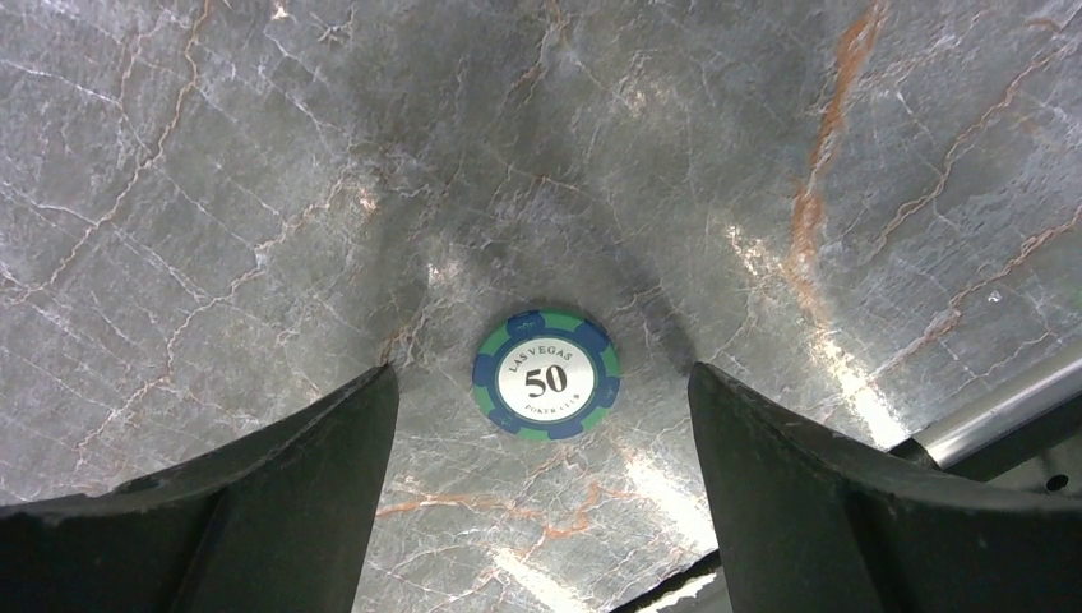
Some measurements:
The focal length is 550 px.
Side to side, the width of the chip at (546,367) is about 4.0 cm.
